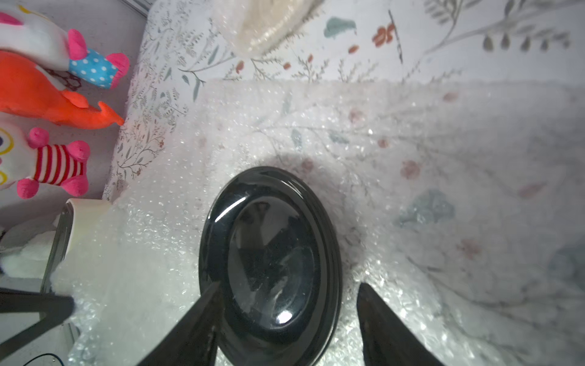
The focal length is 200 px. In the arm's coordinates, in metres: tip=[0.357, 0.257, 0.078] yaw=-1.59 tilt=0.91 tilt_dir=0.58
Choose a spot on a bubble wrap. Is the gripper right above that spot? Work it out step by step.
Bubble wrap: at (443, 173)
Spot straight below the gripper: (337, 278)
Error right in the picture ≈ 0.066 m
Error up in the picture ≈ 0.060 m
Picture right, in the arm's axes = (cos(yaw), sin(yaw)) = (cos(-1.59), sin(-1.59)) = (-0.019, -1.000)
Picture up, in the arm's axes = (-sin(yaw), cos(yaw)) = (1.000, -0.019)
Move = error right × picture right + error up × picture up = 0.066 × (-0.019, -1.000) + 0.060 × (1.000, -0.019) = (0.059, -0.067) m
New position = tip + move = (0.357, 0.257) + (0.059, -0.067) = (0.416, 0.190) m
Length of the move = √(0.059² + (-0.067)²) = 0.089 m
Lined up (within 0.02 m)? 0.089 ≥ 0.02, so no
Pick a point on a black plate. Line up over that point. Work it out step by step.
Black plate: at (269, 250)
Spot straight below the gripper: (337, 278)
Error right in the picture ≈ -0.061 m
Error up in the picture ≈ 0.014 m
Picture right, in the arm's axes = (cos(yaw), sin(yaw)) = (cos(-1.59), sin(-1.59)) = (-0.019, -1.000)
Picture up, in the arm's axes = (-sin(yaw), cos(yaw)) = (1.000, -0.019)
Move = error right × picture right + error up × picture up = -0.061 × (-0.019, -1.000) + 0.014 × (1.000, -0.019) = (0.015, 0.061) m
New position = tip + move = (0.357, 0.257) + (0.015, 0.061) = (0.372, 0.318) m
Length of the move = √(0.015² + 0.061²) = 0.063 m
Already lined up (within 0.02 m)? 0.063 ≥ 0.02, so no
